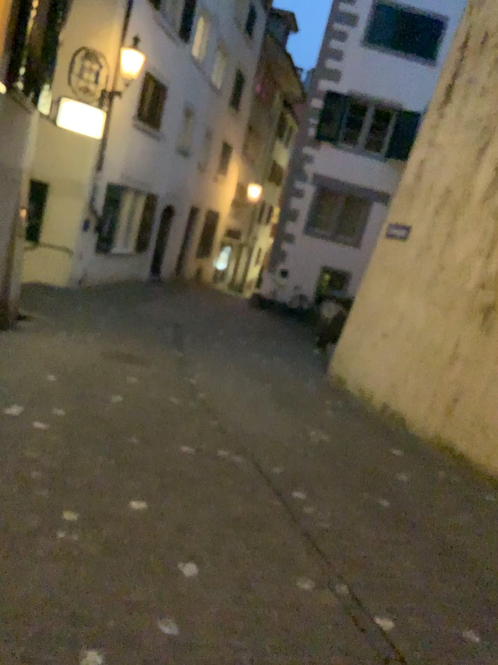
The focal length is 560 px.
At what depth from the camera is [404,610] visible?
2725mm

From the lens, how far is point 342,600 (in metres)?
2.69

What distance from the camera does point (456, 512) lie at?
4.28 meters

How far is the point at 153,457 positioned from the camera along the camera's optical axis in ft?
13.2

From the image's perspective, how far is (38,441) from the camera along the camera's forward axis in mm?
3695

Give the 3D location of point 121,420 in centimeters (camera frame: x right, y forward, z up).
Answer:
(-105, 468, -80)

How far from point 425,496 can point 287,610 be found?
2.37 m

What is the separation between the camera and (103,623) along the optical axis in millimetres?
2076

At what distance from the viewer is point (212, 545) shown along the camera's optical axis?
290 cm

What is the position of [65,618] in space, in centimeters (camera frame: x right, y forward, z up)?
(-67, 205, -107)

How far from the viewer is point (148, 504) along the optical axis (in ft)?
10.5

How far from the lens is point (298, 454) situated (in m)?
4.97

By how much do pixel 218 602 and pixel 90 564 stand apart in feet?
1.89

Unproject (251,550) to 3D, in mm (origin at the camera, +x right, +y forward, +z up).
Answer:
(18, 2957, -1188)

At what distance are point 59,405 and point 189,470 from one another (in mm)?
1354
